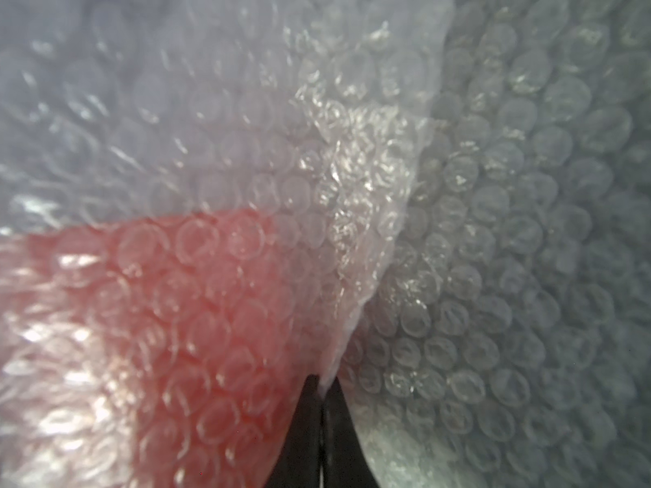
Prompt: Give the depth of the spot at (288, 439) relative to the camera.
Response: 6.7 cm.

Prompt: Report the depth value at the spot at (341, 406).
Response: 7.8 cm.

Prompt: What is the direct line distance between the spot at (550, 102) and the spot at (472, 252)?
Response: 4.1 cm.

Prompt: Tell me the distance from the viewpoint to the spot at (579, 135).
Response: 7.0 cm.

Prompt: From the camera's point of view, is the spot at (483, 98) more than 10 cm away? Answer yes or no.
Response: No.

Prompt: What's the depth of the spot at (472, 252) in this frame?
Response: 8.1 cm.

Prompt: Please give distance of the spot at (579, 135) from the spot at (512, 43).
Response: 2.8 cm.

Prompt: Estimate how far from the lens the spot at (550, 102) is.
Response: 7.2 cm.

